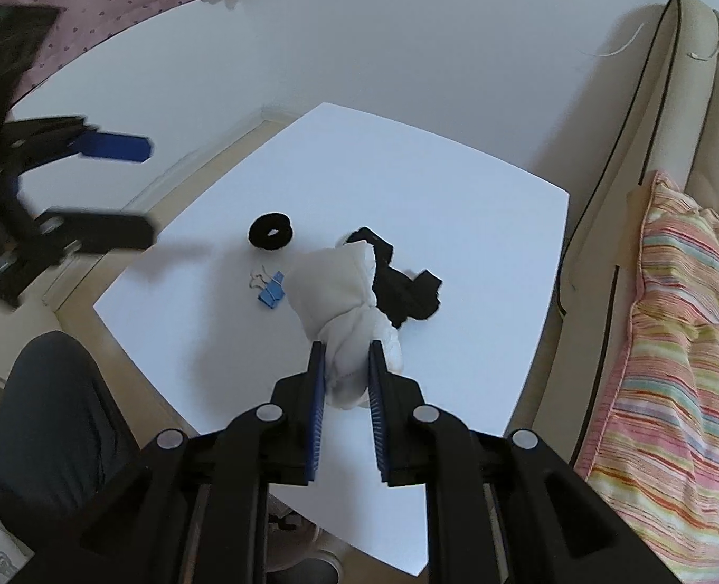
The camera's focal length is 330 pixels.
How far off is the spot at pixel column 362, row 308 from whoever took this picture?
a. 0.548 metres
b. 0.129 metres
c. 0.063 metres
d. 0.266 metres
b
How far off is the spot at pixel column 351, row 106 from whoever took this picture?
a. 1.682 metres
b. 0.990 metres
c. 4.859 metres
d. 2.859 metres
b
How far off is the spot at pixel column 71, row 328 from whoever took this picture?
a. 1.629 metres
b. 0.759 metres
b
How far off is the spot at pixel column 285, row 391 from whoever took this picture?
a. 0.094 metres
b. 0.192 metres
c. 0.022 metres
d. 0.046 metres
a
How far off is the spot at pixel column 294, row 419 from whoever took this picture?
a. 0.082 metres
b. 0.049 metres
a
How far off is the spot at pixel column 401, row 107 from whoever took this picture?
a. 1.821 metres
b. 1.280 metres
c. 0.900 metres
c
